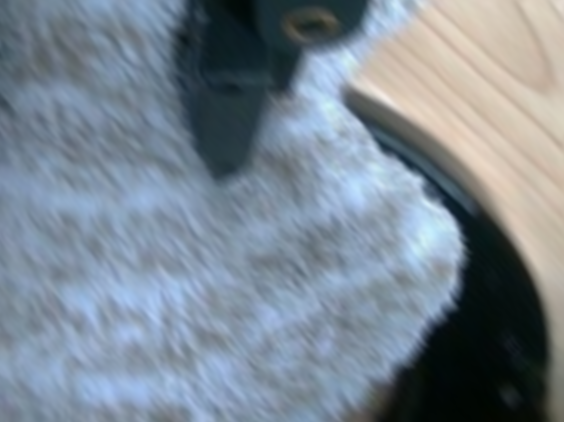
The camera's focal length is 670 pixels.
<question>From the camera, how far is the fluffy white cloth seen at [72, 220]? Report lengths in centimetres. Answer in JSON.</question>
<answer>{"result_cm": 10.8}</answer>
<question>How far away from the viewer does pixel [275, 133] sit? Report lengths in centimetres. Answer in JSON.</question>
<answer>{"result_cm": 11.8}</answer>
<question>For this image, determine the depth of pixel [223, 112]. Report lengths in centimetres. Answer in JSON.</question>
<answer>{"result_cm": 8.5}</answer>
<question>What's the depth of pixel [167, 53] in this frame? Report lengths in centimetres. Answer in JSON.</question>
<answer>{"result_cm": 8.7}</answer>
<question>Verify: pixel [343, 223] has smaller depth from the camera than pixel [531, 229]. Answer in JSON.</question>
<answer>{"result": true}</answer>
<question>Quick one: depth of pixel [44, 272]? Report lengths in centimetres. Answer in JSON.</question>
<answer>{"result_cm": 12.1}</answer>
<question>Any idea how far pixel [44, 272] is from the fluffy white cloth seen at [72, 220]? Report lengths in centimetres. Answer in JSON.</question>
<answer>{"result_cm": 1.8}</answer>
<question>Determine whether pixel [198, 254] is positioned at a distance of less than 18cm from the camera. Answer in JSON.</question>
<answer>{"result": true}</answer>
